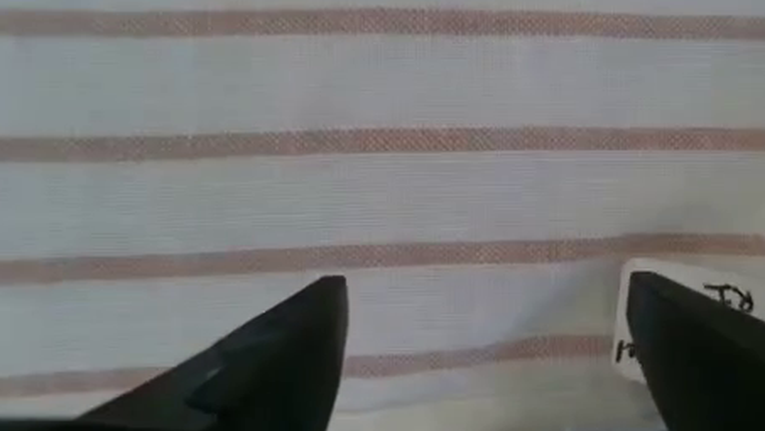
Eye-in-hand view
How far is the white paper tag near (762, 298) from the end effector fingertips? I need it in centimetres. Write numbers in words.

Ten centimetres

